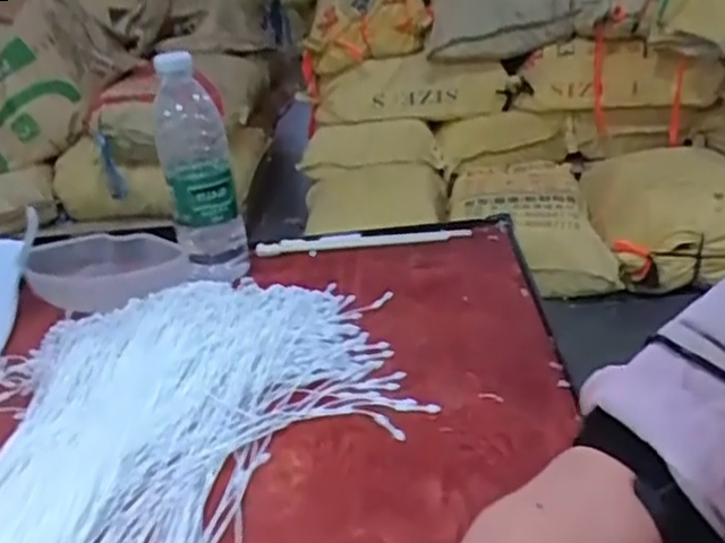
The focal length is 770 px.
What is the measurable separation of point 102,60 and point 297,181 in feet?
2.470

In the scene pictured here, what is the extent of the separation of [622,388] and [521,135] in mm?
2397

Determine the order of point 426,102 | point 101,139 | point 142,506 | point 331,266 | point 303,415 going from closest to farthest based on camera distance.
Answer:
point 142,506, point 303,415, point 331,266, point 101,139, point 426,102

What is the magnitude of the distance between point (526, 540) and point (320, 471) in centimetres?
20.8

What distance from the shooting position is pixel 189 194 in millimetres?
709

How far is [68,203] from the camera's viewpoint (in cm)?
263.5

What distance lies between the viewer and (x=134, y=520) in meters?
0.462

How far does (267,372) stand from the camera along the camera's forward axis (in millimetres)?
592

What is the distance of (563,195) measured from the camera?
2.089 m

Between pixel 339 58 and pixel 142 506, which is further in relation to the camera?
pixel 339 58

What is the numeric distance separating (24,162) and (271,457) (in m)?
2.352

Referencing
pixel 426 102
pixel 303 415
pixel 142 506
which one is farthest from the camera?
pixel 426 102

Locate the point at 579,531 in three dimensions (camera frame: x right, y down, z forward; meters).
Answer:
(0.088, 0.106, 0.312)

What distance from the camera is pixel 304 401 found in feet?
1.840

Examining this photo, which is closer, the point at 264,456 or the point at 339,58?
the point at 264,456

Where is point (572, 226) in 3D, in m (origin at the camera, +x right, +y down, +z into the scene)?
(0.532, -0.113, 1.941)

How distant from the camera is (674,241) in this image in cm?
191.6

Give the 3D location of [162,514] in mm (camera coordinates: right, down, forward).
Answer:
(-121, 147, 463)

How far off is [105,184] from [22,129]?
396 mm

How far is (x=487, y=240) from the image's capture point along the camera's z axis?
30.68 inches

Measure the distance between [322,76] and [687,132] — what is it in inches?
50.92

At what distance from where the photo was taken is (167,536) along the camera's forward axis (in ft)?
1.475

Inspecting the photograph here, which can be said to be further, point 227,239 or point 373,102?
point 373,102
